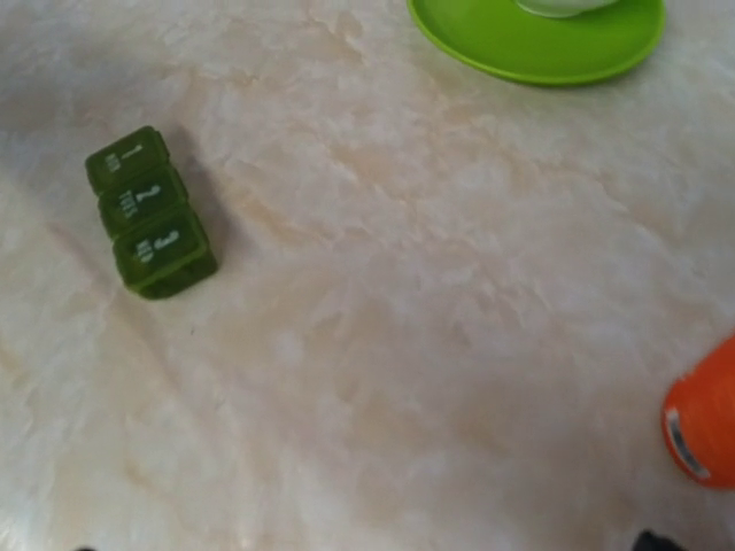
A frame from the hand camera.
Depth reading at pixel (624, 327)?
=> 239 mm
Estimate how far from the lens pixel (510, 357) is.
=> 238 mm
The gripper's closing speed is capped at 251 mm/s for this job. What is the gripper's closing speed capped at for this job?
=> 251 mm/s
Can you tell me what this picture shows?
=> A dark green three-compartment pill organizer sits on a pale marbled surface, with part of a bright green dish at the top and part of an orange rounded object at the right edge.
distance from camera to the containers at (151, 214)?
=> 259 mm
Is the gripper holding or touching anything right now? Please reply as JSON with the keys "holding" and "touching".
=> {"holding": null, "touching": null}
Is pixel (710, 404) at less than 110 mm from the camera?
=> Nope
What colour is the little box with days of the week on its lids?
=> Dark green
